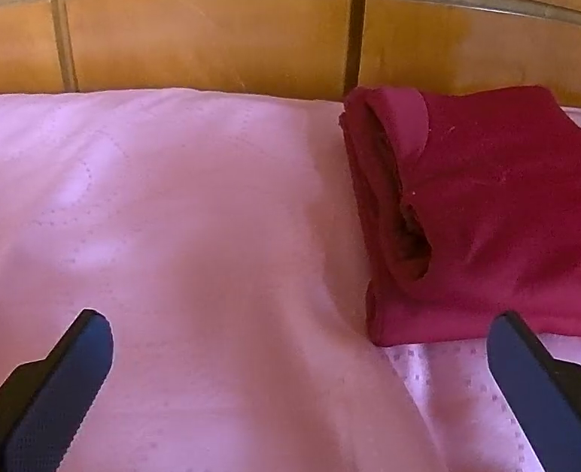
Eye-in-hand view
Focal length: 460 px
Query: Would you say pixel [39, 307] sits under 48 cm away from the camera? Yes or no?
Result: yes
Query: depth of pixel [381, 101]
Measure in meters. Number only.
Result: 0.333
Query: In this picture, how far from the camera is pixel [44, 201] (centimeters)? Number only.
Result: 34.5
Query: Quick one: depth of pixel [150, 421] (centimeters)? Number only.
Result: 21.3
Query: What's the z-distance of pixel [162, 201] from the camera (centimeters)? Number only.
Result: 35.0
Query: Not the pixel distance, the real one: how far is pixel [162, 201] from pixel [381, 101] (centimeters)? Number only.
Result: 18.5
